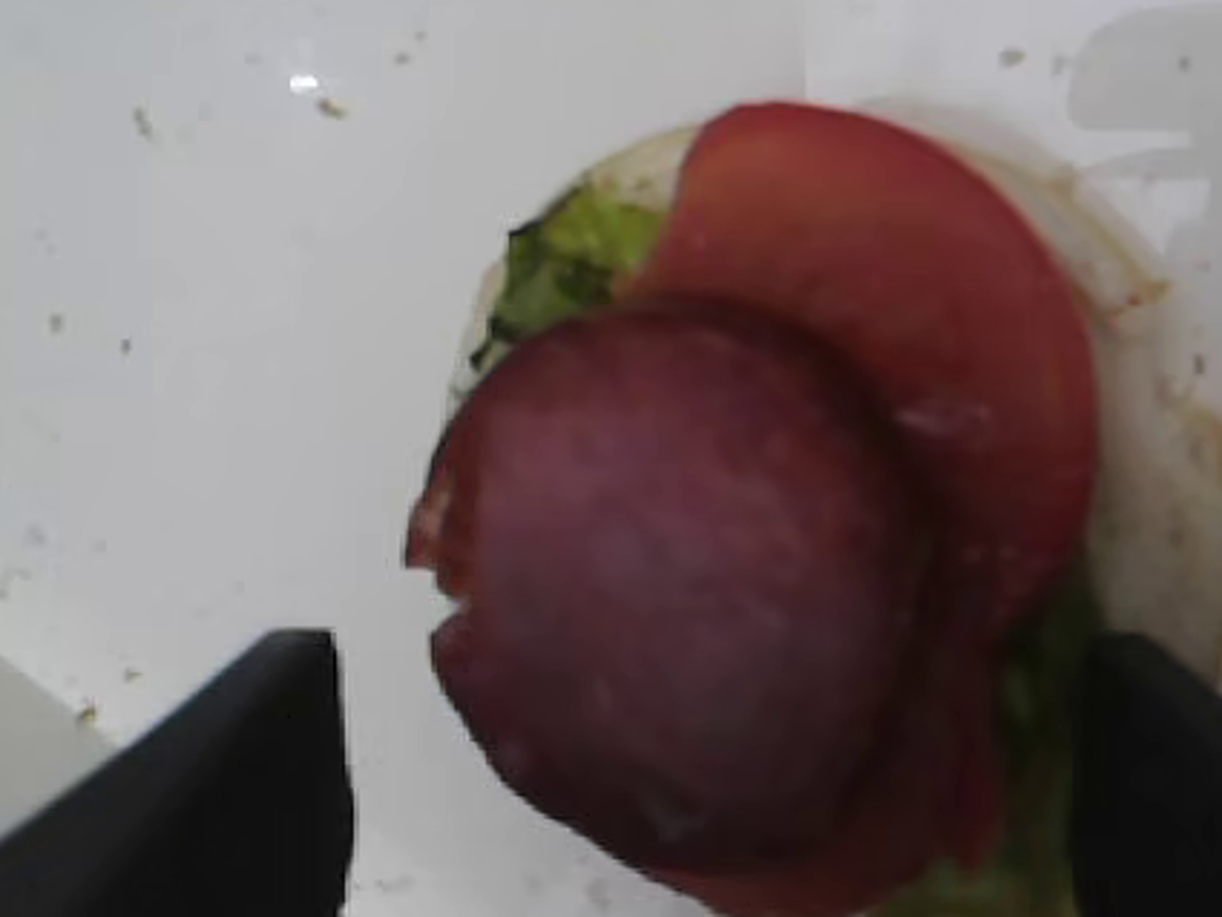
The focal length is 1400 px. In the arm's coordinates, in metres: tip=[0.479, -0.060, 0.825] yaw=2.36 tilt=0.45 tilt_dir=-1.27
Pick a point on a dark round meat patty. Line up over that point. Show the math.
Dark round meat patty: pixel (680, 584)
Where the gripper would land: (756, 692)
Error right in the picture: about -0.008 m
Error up in the picture: about 0.009 m
Picture right, in the arm's axes = (cos(yaw), sin(yaw)) = (cos(2.36), sin(2.36)) = (-0.710, 0.704)
Picture up, in the arm's axes = (-sin(yaw), cos(yaw)) = (-0.704, -0.710)
Move = error right * picture right + error up * picture up = -0.008 * (-0.710, 0.704) + 0.009 * (-0.704, -0.710) = (-0.001, -0.012) m
Target = tip + move = (0.479, -0.060) + (-0.001, -0.012) = (0.478, -0.072) m
Length of the move = sqrt((-0.001)^2 + (-0.012)^2) = 0.012 m
Already lined up (within 0.02 m)? 0.012 < 0.02, so yes
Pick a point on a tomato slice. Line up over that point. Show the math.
Tomato slice: pixel (935, 283)
Where the gripper would land: (756, 692)
Error right in the picture: about 0.012 m
Error up in the picture: about 0.037 m
Picture right, in the arm's axes = (cos(yaw), sin(yaw)) = (cos(2.36), sin(2.36)) = (-0.710, 0.704)
Picture up, in the arm's axes = (-sin(yaw), cos(yaw)) = (-0.704, -0.710)
Move = error right * picture right + error up * picture up = 0.012 * (-0.710, 0.704) + 0.037 * (-0.704, -0.710) = (-0.035, -0.018) m
Target = tip + move = (0.479, -0.060) + (-0.035, -0.018) = (0.444, -0.078) m
Length of the move = sqrt((-0.035)^2 + (-0.018)^2) = 0.039 m
Already lined up (within 0.02 m)? 0.039 >= 0.02, so no
